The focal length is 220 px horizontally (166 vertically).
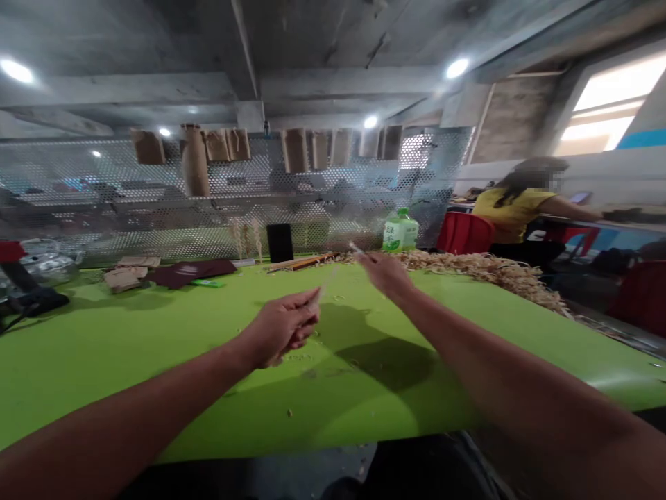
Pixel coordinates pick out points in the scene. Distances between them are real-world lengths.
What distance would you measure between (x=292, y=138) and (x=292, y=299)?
583 millimetres

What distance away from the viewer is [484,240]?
1640 millimetres

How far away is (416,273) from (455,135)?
1.856ft

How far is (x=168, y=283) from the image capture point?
537mm

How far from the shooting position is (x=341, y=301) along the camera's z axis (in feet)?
1.67

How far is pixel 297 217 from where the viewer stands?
1.54 m

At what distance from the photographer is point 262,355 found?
9.30 inches

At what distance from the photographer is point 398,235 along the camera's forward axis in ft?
2.54

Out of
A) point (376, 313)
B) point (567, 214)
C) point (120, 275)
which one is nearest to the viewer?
point (376, 313)

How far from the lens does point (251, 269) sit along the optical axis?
2.178 feet

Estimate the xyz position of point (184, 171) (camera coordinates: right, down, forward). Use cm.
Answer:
(-39.4, -27.9, 52.5)

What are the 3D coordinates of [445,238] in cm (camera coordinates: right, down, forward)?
(86.8, -11.9, 198.8)

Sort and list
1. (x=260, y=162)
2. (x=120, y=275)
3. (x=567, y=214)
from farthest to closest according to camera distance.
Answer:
(x=260, y=162) → (x=567, y=214) → (x=120, y=275)

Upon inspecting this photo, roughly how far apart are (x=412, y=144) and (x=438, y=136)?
3.15 inches

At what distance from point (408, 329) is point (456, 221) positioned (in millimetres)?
1603

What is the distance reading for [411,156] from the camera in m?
0.77

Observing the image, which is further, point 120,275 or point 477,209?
point 477,209

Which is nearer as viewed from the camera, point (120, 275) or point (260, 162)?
point (120, 275)

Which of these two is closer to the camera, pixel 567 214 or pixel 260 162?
pixel 567 214

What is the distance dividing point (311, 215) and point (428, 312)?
1319mm

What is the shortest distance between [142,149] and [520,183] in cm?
197.6

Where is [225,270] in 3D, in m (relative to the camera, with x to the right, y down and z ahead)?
(-0.336, 0.086, 0.633)

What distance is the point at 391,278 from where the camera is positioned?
40.3 cm
